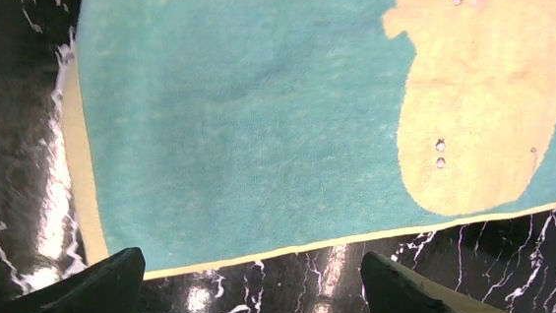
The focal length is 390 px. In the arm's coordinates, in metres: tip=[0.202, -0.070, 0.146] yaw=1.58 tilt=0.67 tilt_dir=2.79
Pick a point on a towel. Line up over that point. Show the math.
Towel: at (257, 115)
Spot straight below the gripper: (201, 191)
Error right in the picture ~ 0.042 m
Error up in the picture ~ 0.055 m
Picture right, in the arm's axes = (cos(yaw), sin(yaw)) = (cos(1.58), sin(1.58)) = (-0.009, 1.000)
Picture up, in the arm's axes = (-sin(yaw), cos(yaw)) = (-1.000, -0.009)
Move = error right * picture right + error up * picture up = 0.042 * (-0.009, 1.000) + 0.055 * (-1.000, -0.009) = (-0.055, 0.042) m
New position = tip + move = (0.202, -0.070) + (-0.055, 0.042) = (0.147, -0.028) m
Length of the move = sqrt((-0.055)**2 + 0.042**2) = 0.069 m
Lined up already (within 0.02 m)? 0.069 >= 0.02, so no
